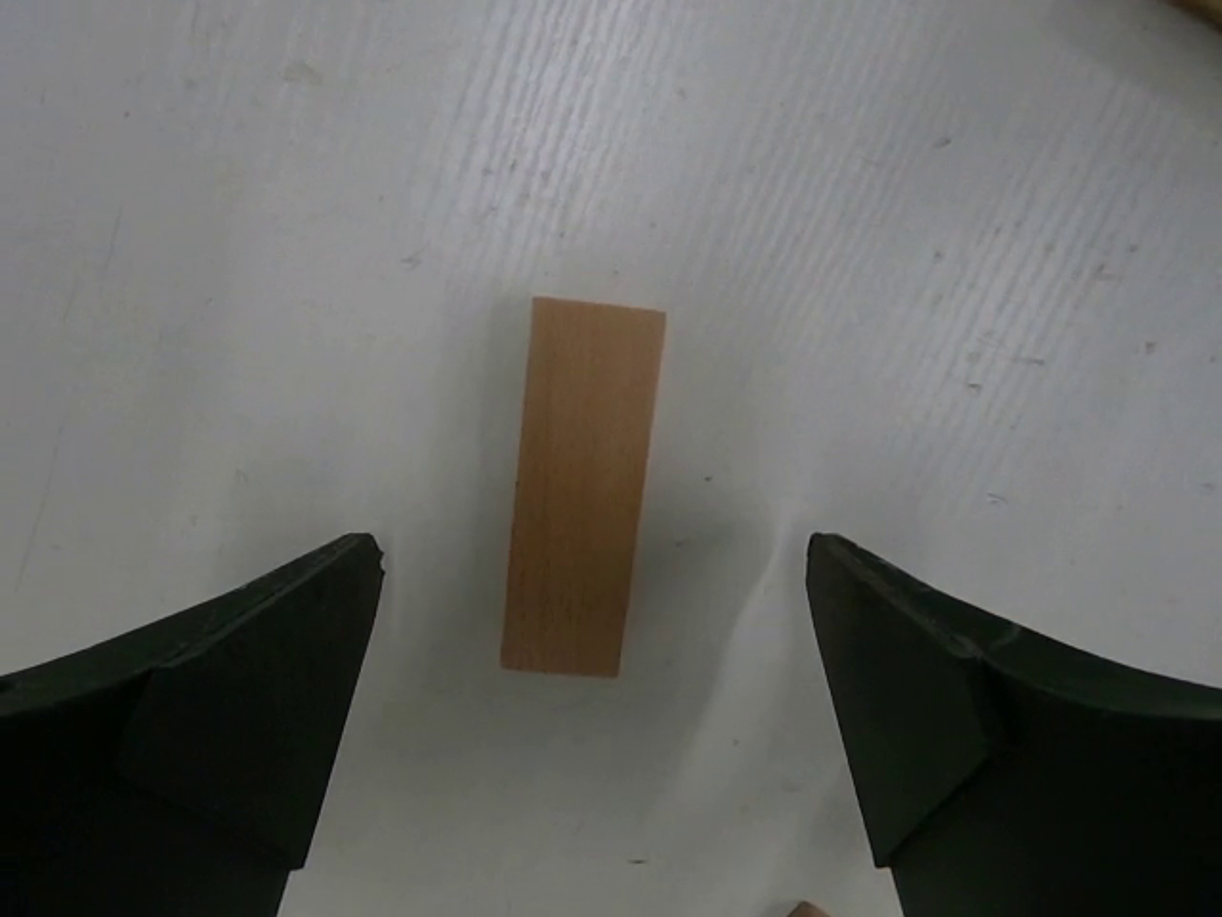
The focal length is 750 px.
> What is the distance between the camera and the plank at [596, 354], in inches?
approximately 5.4in
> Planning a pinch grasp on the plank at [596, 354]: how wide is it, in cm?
approximately 2.4cm
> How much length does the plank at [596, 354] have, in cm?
approximately 7.4cm
